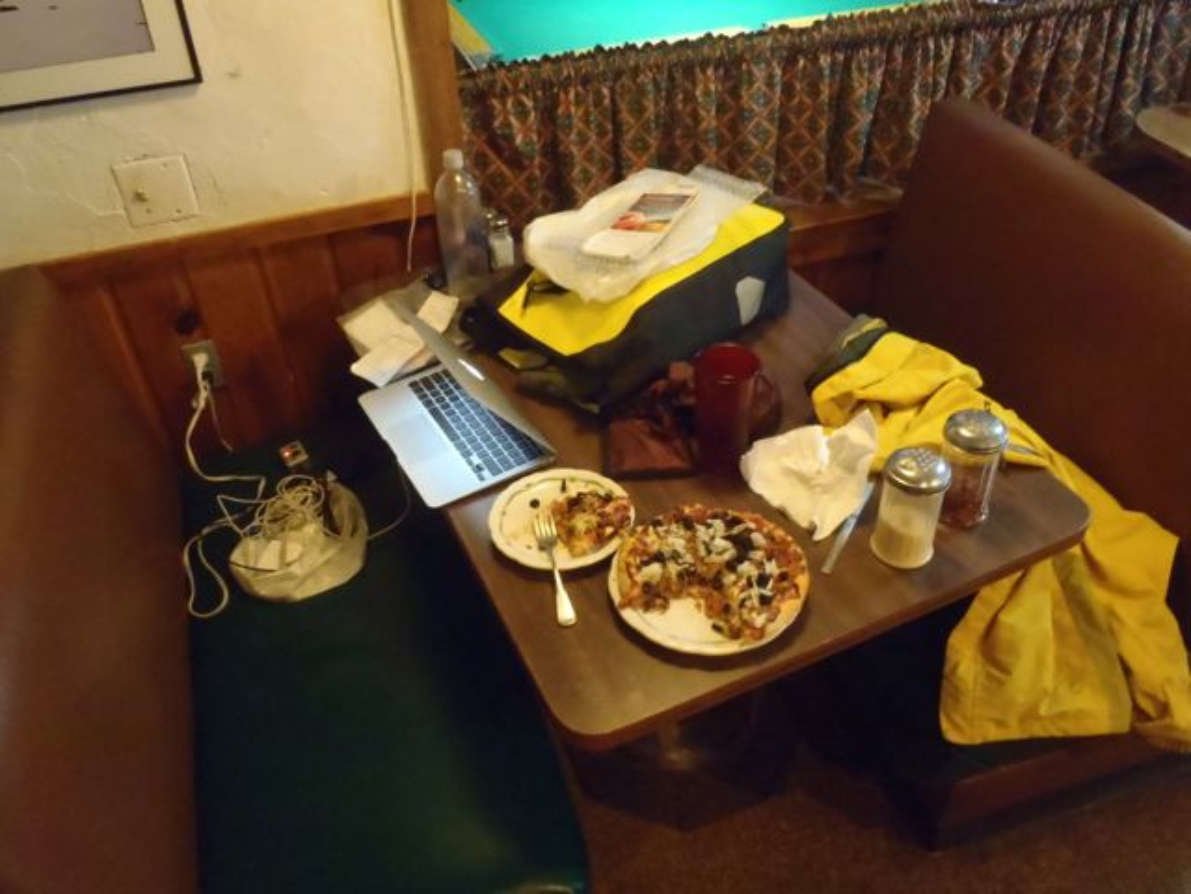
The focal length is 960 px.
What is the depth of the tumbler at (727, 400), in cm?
131.3
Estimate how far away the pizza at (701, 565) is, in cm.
116.7
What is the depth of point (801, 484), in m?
1.28
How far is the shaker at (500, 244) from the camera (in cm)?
183.7
